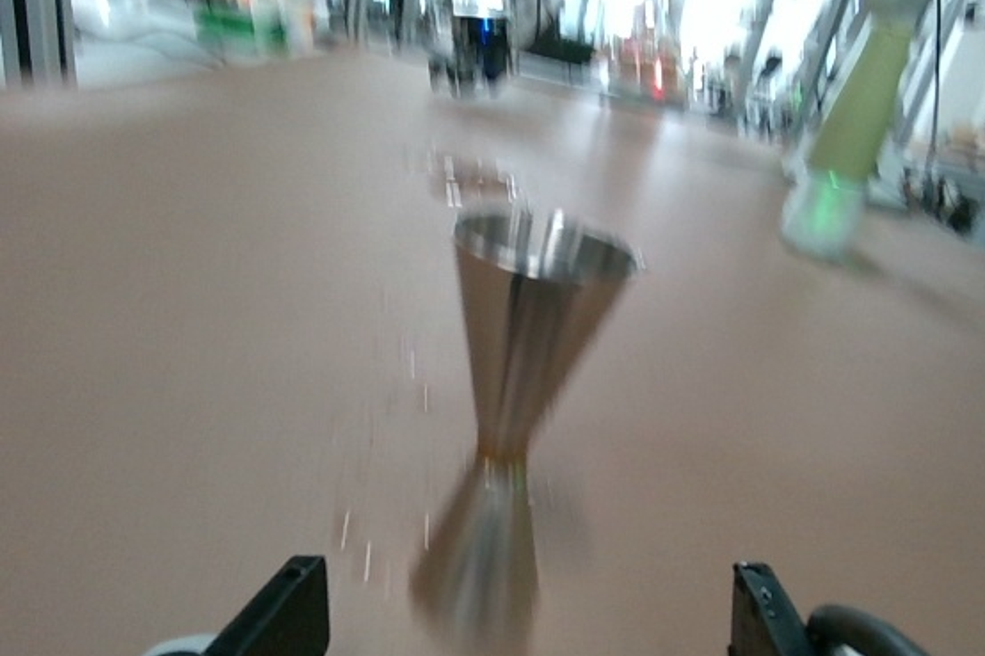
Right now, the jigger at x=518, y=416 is 0.08 m from the gripper tips.
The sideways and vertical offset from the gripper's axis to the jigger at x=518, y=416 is 0.01 m left and 0.03 m up.
